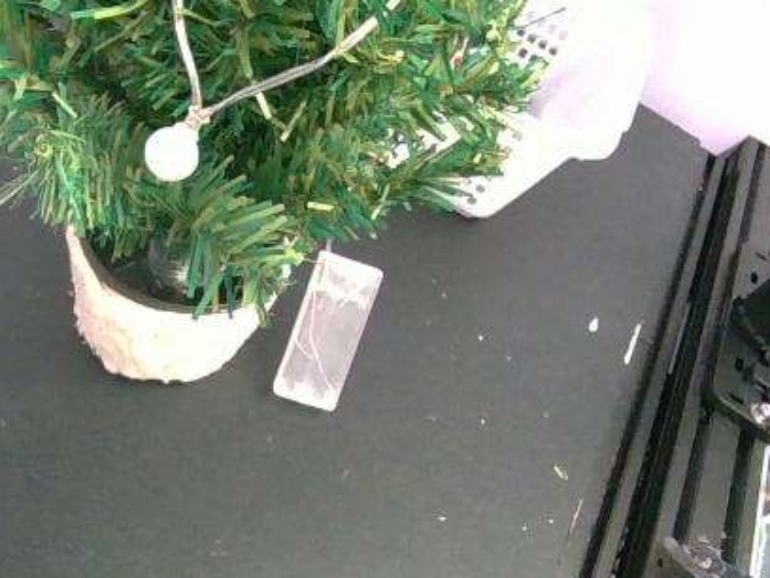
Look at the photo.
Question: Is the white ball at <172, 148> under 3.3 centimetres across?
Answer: yes

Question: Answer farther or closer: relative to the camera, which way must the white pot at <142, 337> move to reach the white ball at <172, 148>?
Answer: closer

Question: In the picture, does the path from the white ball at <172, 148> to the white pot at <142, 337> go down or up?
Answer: down

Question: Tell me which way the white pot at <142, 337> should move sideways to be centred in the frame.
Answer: right

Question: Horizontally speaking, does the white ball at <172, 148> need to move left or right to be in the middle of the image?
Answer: right

